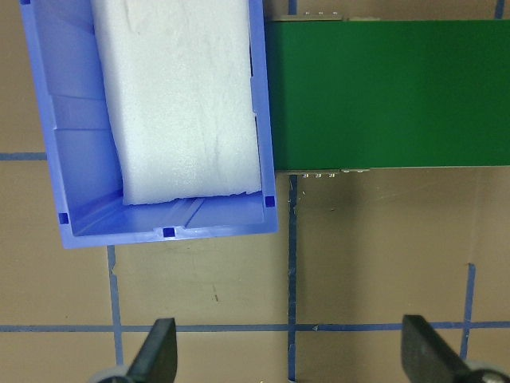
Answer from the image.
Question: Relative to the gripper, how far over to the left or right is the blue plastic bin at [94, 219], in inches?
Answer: 7.1 in to the left.

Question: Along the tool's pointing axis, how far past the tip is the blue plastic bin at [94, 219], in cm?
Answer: ~21.6 cm.

